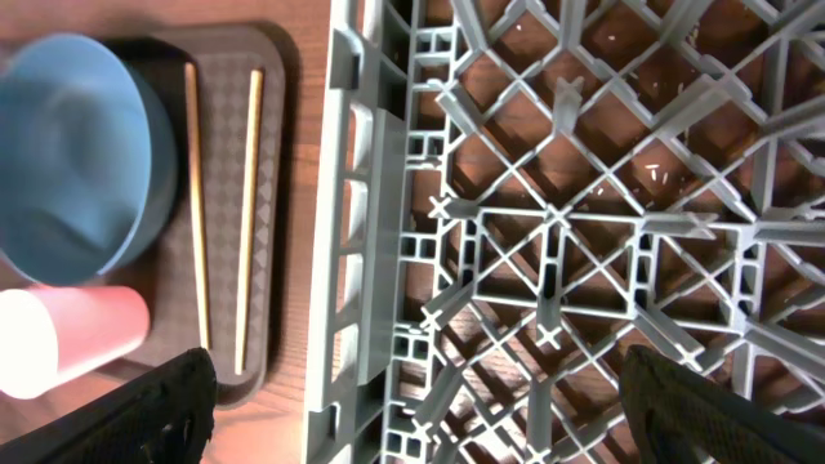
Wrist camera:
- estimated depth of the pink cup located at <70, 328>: 29.6 centimetres
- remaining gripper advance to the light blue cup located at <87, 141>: 31.3 centimetres
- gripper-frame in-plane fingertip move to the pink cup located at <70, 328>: 24.3 centimetres left / 11.6 centimetres down
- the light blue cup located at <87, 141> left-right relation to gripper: Left
